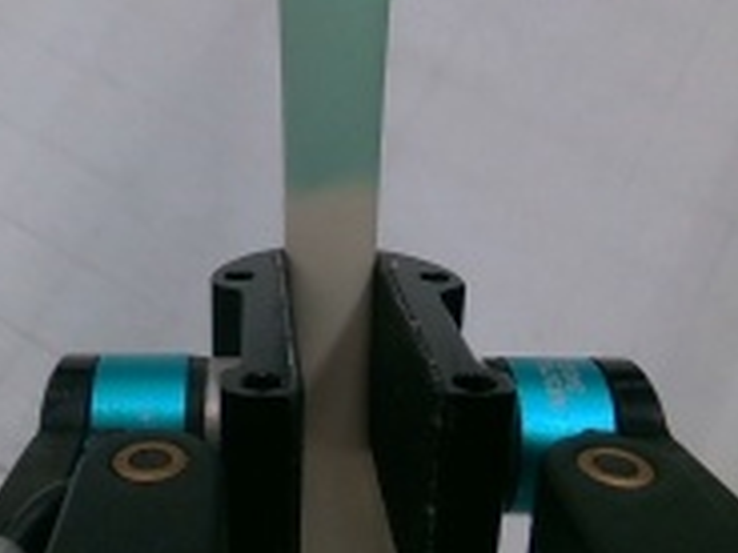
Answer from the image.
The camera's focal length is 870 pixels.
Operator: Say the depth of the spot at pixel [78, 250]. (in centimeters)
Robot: The camera is 18.3 cm from the spot at pixel [78, 250].
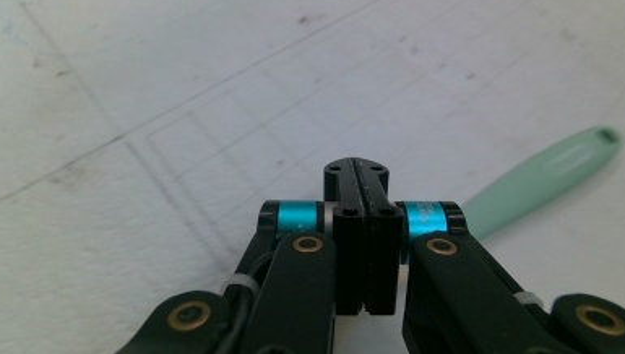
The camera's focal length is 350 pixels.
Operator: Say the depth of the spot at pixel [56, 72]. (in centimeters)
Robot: The camera is 15.4 cm from the spot at pixel [56, 72].
